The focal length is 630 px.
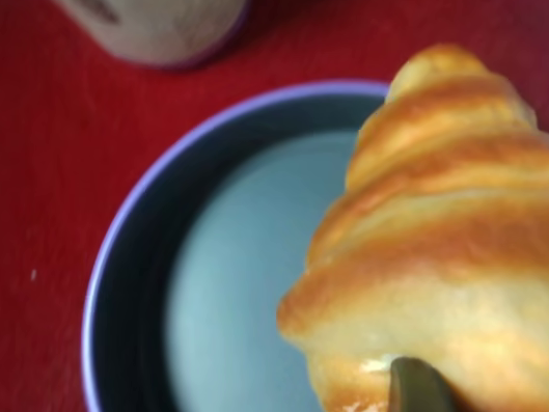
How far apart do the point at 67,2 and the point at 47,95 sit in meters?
0.055

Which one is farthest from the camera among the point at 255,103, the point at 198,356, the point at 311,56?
the point at 311,56

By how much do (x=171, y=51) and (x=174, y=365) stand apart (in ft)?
0.337

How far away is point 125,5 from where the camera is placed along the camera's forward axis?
180 mm

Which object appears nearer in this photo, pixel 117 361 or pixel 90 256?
pixel 117 361

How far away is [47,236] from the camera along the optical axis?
0.220 metres

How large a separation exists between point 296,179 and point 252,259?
0.031 m

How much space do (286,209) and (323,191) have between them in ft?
0.044

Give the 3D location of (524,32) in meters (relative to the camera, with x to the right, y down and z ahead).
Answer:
(0.086, -0.060, 0.217)

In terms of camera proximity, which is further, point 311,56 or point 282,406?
point 311,56

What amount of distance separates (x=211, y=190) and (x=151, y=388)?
0.065 m

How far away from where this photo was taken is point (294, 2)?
229 mm

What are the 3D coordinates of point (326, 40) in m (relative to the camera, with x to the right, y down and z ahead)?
(0.019, -0.059, 0.225)

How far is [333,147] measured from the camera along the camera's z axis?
0.688 ft

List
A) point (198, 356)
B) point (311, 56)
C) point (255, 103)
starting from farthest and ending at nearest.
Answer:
point (311, 56)
point (198, 356)
point (255, 103)

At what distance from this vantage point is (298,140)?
208 millimetres

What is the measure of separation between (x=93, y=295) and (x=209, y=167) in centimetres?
5.2

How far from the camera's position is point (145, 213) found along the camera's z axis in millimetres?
190

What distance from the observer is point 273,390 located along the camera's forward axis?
0.653 ft

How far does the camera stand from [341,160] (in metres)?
0.209

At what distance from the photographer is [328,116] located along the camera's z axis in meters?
0.195

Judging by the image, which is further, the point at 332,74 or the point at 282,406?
the point at 332,74

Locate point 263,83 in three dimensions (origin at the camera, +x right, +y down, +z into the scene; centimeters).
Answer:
(-0.4, -4.3, 22.4)
